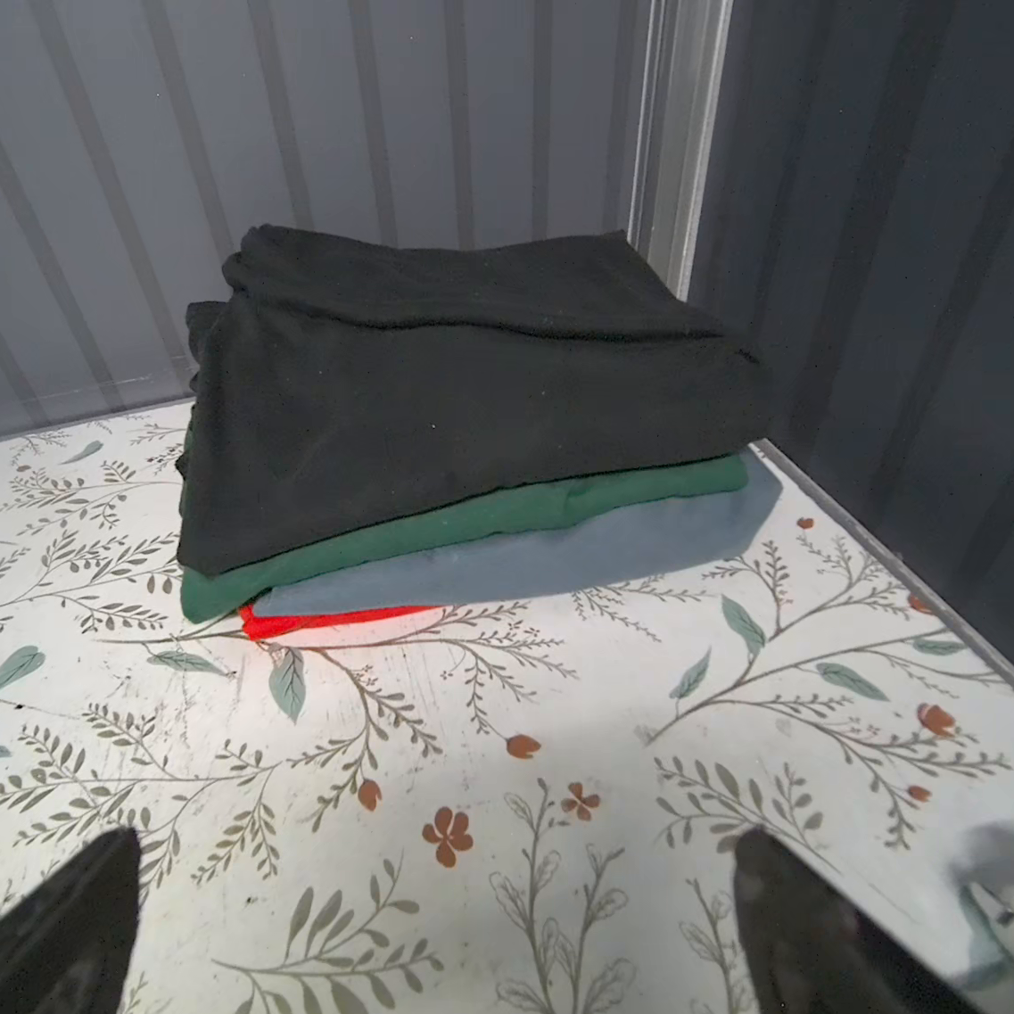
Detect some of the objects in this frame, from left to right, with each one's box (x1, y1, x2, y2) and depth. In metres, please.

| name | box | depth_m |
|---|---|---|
| black folded cloth | [178, 227, 771, 574] | 0.254 |
| green folded cloth | [180, 455, 748, 622] | 0.232 |
| red folded cloth | [239, 606, 434, 640] | 0.250 |
| blue-gray folded cloth | [253, 449, 781, 615] | 0.245 |

